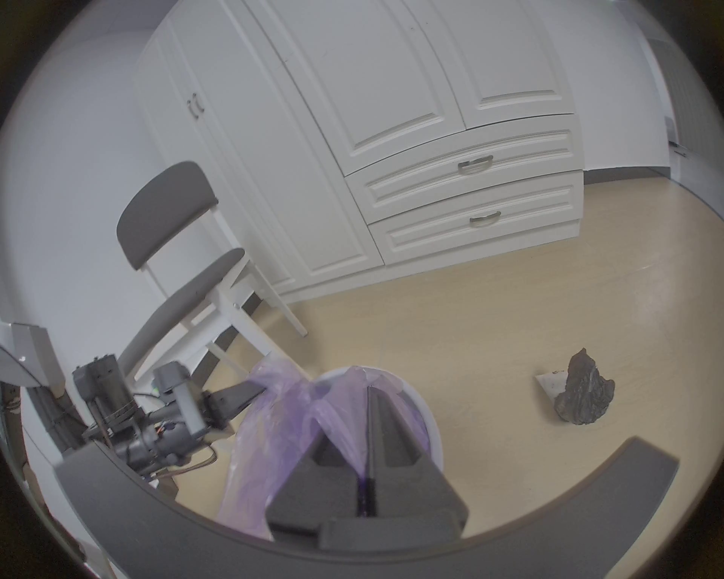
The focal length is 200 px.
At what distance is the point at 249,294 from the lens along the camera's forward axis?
1252 millimetres

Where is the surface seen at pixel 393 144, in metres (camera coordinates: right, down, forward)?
(0.092, -0.426, 0.493)

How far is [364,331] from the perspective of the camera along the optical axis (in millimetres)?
666

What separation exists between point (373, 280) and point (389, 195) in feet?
1.23

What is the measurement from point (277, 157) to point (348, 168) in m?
0.27

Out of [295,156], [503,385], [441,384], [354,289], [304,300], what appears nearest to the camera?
[503,385]

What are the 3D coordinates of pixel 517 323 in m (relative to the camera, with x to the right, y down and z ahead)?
(0.403, 0.086, 0.422)

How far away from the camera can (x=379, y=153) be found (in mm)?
518

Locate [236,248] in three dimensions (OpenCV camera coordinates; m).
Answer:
(-0.383, -0.128, 0.531)

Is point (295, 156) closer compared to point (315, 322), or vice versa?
point (295, 156)

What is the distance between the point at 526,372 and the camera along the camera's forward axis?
1.072 ft

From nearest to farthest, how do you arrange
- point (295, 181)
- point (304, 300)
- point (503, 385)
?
1. point (503, 385)
2. point (295, 181)
3. point (304, 300)

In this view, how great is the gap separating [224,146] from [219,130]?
0.07 metres

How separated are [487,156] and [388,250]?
0.46m

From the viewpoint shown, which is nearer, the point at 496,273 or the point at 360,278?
the point at 496,273

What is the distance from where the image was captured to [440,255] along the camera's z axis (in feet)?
2.33

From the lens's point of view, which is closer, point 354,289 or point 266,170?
point 266,170

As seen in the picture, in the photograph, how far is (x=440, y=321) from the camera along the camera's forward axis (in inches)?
21.72

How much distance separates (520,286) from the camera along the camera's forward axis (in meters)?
0.50

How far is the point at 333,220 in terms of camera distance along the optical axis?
2.293 feet

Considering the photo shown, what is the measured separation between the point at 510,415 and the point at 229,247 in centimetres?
125.0

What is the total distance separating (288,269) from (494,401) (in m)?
0.92

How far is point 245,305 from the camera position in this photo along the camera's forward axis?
1198 millimetres
